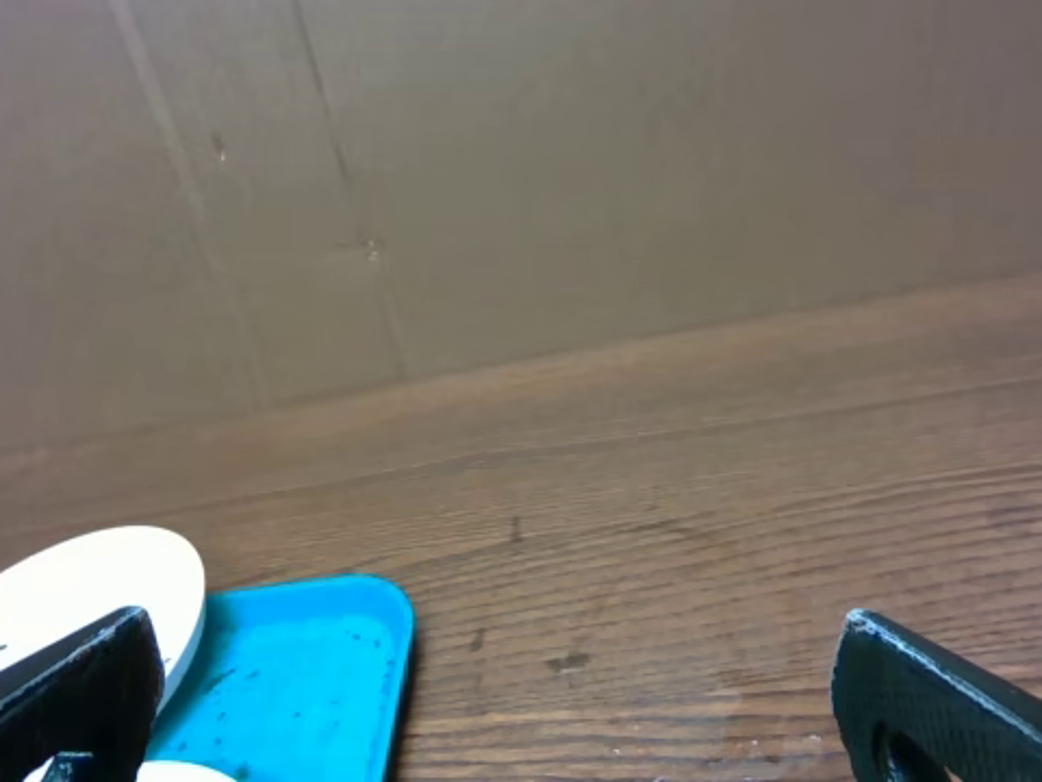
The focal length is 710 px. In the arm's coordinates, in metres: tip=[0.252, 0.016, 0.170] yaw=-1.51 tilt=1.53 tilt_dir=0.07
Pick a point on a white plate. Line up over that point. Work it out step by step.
White plate: at (131, 565)
Spot straight below the gripper: below the image
Gap right in the image ≈ -0.260 m
Gap up in the image ≈ 0.257 m
Image right, in the arm's axes = (cos(yaw), sin(yaw)) = (cos(-1.51), sin(-1.51)) = (0.061, -0.998)
Image up, in the arm's axes = (-sin(yaw), cos(yaw)) = (0.998, 0.061)
Move = gap right · image right + gap up · image up = -0.260 · (0.061, -0.998) + 0.257 · (0.998, 0.061) = (0.241, 0.275) m
Goal = tip + move = (0.252, 0.016) + (0.241, 0.275) = (0.493, 0.291) m
Length of the move = √(0.241² + 0.275²) = 0.366 m
Lined up already (within 0.02 m)? 0.366 ≥ 0.02, so no
